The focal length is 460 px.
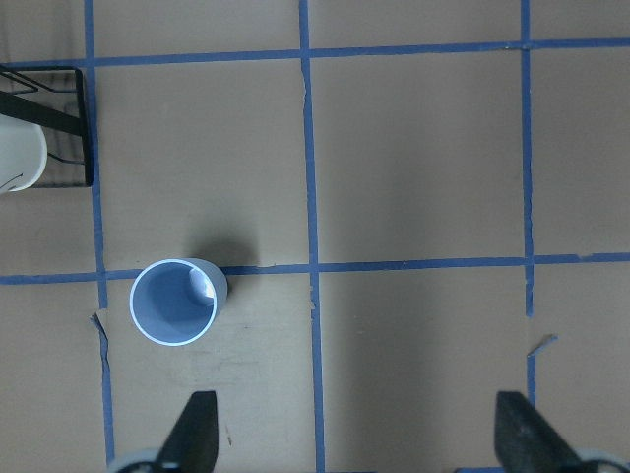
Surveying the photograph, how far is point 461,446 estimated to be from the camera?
0.523 meters

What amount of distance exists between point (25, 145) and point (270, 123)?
0.246 metres

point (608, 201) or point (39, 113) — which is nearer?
point (39, 113)

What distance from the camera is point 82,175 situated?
20.36 inches

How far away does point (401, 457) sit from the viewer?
52.4cm

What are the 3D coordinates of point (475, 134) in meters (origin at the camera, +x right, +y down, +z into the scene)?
(0.176, -0.114, 0.511)

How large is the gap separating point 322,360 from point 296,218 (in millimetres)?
165

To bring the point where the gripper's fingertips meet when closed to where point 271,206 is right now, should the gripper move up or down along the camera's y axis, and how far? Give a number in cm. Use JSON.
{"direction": "up", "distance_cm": 9.2}

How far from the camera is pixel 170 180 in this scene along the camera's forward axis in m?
0.517

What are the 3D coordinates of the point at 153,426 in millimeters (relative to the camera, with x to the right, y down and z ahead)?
(-193, 221, 527)

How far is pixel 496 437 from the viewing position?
14.5 centimetres

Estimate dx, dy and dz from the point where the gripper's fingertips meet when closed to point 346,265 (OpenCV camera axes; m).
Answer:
(0.019, -0.025, 0.358)

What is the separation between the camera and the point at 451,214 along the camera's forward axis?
20.26 inches

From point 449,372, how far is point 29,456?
0.499 metres

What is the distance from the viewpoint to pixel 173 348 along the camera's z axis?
20.65 inches

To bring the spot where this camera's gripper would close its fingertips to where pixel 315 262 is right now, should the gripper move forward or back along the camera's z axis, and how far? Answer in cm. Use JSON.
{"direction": "forward", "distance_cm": 35.8}

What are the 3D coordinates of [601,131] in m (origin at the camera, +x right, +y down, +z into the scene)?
(0.317, -0.117, 0.509)

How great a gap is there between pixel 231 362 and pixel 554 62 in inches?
19.57

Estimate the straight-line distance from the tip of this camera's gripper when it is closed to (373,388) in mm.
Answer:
383

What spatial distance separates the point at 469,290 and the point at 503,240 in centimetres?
6.8

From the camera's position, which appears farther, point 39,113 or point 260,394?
point 260,394

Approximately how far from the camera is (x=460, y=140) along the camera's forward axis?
0.512 m

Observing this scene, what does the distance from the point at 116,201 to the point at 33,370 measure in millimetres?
219

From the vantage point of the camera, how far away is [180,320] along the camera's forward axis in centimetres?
48.9
